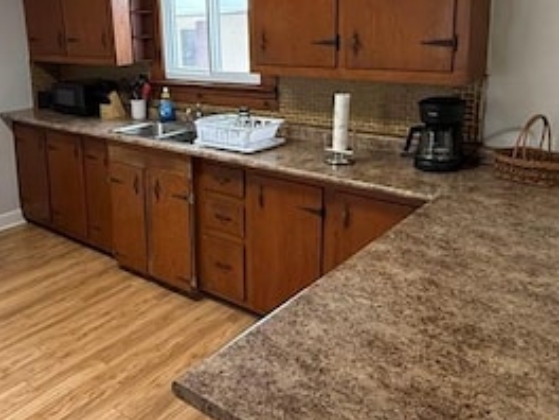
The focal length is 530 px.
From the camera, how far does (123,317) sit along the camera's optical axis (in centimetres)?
293

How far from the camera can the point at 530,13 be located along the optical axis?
2.29m

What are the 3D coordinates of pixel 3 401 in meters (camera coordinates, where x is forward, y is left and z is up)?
(2.27, 1.21, -0.81)

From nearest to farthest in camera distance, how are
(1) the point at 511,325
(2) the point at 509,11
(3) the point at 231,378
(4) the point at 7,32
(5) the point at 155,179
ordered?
(3) the point at 231,378
(1) the point at 511,325
(2) the point at 509,11
(5) the point at 155,179
(4) the point at 7,32

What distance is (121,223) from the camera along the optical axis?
131 inches

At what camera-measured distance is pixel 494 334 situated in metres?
1.22

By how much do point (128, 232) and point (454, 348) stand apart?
8.26ft

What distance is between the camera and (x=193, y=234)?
298 cm

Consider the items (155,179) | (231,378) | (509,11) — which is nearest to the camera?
(231,378)

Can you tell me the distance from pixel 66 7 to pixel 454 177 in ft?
9.19

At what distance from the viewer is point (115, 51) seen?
333cm

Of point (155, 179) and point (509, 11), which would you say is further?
point (155, 179)

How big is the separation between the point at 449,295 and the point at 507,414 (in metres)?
0.39

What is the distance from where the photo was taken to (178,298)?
315cm

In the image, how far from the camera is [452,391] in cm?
104

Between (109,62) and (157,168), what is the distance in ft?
3.17

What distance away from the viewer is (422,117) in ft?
7.76

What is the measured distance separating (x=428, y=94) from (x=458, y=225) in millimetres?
1023

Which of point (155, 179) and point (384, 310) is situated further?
point (155, 179)

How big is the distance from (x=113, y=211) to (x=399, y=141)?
1822 mm

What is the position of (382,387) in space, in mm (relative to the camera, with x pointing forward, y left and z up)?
(1035, -167, -301)

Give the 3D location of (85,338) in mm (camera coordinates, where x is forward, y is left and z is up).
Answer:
(2726, 1017, -640)

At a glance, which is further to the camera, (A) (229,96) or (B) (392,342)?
(A) (229,96)
